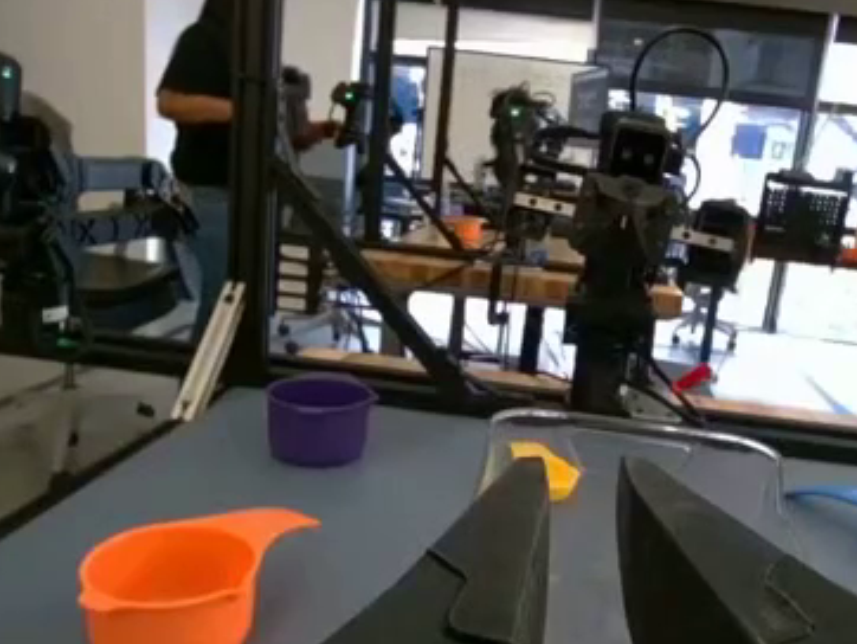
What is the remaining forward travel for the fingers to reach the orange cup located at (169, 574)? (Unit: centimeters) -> about 22.2cm
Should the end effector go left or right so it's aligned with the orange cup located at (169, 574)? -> left
